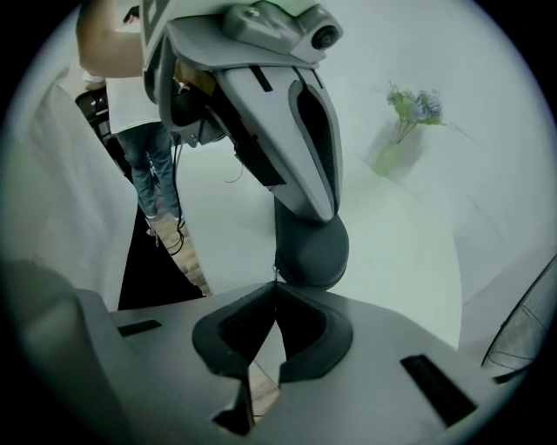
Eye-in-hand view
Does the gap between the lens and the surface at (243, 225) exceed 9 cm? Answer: yep
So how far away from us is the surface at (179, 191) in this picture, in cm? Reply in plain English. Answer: From the lens, the surface at (179, 191) is about 18.3 cm away.
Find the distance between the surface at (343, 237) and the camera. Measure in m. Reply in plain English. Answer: The surface at (343, 237) has a depth from the camera of 0.116 m.
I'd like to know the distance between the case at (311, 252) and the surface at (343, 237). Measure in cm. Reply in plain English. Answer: The case at (311, 252) and the surface at (343, 237) sit about 3.6 cm from each other.
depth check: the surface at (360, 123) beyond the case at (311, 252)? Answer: yep
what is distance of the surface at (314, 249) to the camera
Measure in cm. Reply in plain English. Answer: The surface at (314, 249) appears at a camera distance of 10.9 cm.
